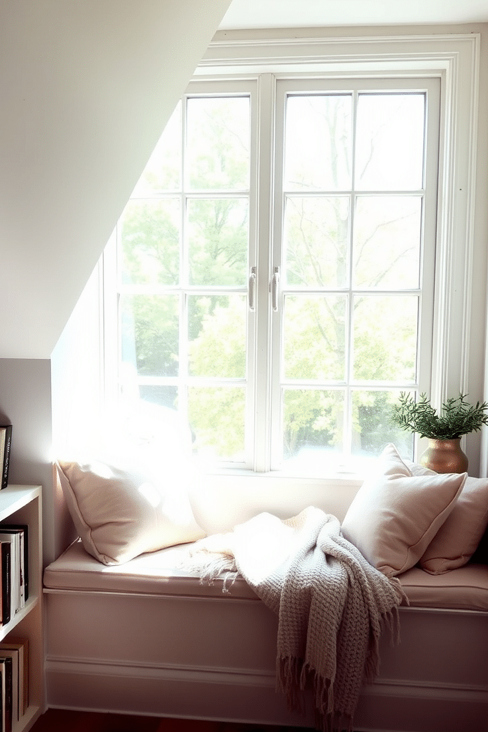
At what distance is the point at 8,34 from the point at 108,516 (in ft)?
5.26

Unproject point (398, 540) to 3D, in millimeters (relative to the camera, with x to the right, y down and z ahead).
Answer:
(491, 551, 2498)

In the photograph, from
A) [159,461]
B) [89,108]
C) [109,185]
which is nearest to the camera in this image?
[89,108]

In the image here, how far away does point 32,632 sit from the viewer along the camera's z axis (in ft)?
8.48

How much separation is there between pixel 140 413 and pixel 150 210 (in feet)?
2.66

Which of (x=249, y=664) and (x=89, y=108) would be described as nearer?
(x=89, y=108)

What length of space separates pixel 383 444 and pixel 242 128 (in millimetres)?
1347

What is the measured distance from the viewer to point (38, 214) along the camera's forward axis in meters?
2.06

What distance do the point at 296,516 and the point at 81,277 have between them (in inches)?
46.3

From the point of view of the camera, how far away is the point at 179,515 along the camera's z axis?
282cm

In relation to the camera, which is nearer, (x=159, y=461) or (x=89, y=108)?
(x=89, y=108)

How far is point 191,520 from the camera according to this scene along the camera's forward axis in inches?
113

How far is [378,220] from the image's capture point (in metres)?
3.06

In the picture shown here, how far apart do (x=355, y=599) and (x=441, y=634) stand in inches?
13.4

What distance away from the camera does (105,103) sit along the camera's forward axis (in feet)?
6.59

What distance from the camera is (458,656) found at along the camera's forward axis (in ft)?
8.03

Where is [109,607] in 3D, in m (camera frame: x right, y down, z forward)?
(-0.44, 0.79, 2.60)

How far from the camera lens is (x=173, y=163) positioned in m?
3.14

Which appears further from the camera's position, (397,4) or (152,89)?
(397,4)

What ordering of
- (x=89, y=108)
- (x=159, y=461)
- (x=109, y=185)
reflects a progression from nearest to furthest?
(x=89, y=108) < (x=109, y=185) < (x=159, y=461)

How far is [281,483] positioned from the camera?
3.01 metres

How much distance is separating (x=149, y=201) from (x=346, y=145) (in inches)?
31.5

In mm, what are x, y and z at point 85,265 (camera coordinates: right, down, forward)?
(-489, -309, 2455)
